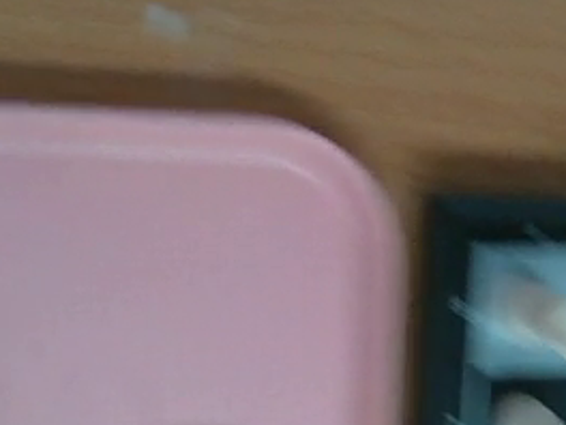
<question>please estimate depth for point (496, 260)
(a) 21.6 cm
(b) 86.5 cm
(c) 43.2 cm</question>
<answer>(a) 21.6 cm</answer>
<question>Where along the depth axis is point (159, 33), counting from the camera?
(a) 21.7 cm
(b) 12.1 cm</question>
<answer>(a) 21.7 cm</answer>
<question>What distance separates point (1, 93) from the camera?
(a) 12.6 cm
(b) 21.1 cm</question>
<answer>(b) 21.1 cm</answer>
<question>Guess how far point (466, 114) is from the lens.
(a) 23.0 cm
(b) 38.1 cm</question>
<answer>(a) 23.0 cm</answer>
<question>Give the depth of point (5, 164) relative to the camera.
(a) 20.9 cm
(b) 9.5 cm
(c) 45.9 cm
(d) 100.8 cm</question>
<answer>(a) 20.9 cm</answer>
<question>i need the depth for point (226, 211)
(a) 54.4 cm
(b) 34.4 cm
(c) 13.8 cm
(d) 21.8 cm</question>
<answer>(d) 21.8 cm</answer>
<question>Find the depth of point (56, 312).
(a) 21.2 cm
(b) 98.4 cm
(c) 211.7 cm
(d) 45.7 cm</question>
<answer>(a) 21.2 cm</answer>
<question>Not the pixel distance, the real one: how far is point (5, 164) from point (226, 211)?
(a) 9.2 cm
(b) 5.3 cm
(c) 16.0 cm</question>
<answer>(b) 5.3 cm</answer>
